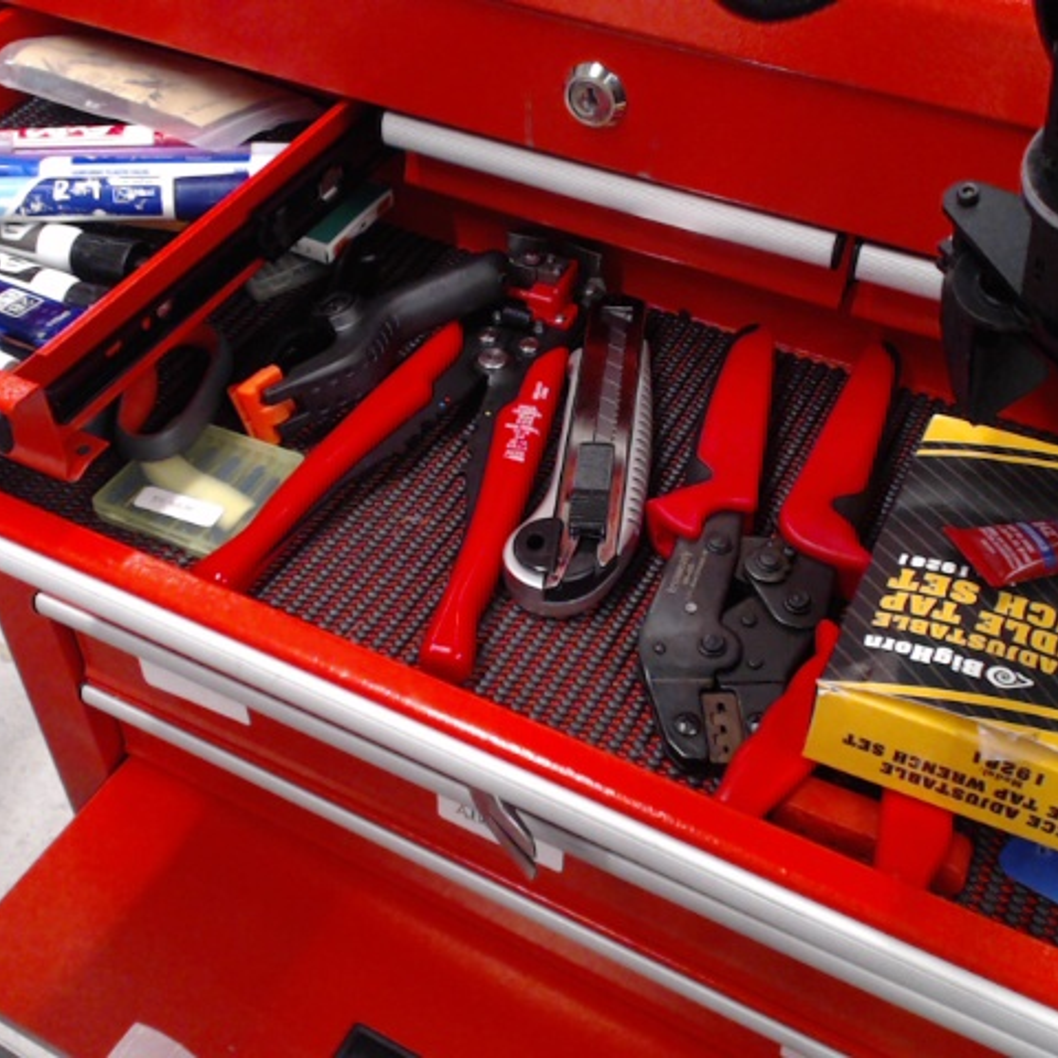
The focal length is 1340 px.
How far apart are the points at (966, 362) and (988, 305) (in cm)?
2.1
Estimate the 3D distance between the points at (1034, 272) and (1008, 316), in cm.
3.6
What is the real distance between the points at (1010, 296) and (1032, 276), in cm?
3.2
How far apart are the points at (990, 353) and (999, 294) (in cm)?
2.0
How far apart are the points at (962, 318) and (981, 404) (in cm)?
3.9
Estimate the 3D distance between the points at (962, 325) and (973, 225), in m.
0.03
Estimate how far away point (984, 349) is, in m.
0.36
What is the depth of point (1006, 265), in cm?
33.0
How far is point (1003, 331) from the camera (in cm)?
35.7
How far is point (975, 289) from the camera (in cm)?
34.6
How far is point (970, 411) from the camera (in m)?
0.38
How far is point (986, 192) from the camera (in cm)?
34.3
